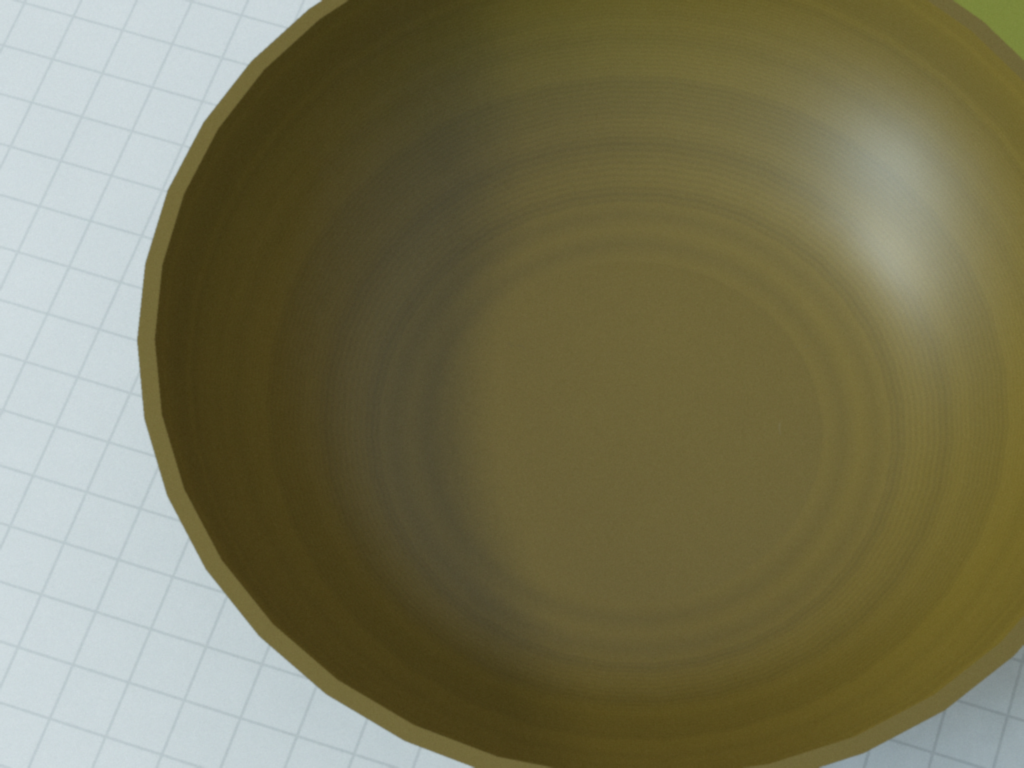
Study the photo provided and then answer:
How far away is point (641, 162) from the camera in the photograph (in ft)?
1.726

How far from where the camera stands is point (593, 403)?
0.510 metres

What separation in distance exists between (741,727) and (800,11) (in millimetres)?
135

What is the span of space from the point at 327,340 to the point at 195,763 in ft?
0.263

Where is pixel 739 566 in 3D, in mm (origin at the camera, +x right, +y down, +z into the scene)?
(40, 32, 495)

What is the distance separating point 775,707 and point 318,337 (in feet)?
0.354

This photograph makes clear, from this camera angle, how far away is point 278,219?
0.502 m

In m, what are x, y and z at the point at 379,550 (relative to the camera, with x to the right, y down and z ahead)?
(-0.023, 0.029, 0.491)

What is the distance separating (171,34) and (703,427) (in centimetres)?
13.6

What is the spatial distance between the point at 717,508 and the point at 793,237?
0.185ft

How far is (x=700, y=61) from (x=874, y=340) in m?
0.062

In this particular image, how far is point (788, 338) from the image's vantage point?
1.689 ft

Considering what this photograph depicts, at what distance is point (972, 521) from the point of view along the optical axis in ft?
1.585

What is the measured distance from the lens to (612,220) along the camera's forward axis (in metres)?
0.526

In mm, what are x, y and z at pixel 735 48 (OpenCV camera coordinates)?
(42, -62, 518)

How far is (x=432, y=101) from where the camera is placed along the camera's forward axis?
1.695 feet

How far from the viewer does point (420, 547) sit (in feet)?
1.627

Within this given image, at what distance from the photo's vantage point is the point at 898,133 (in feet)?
1.675
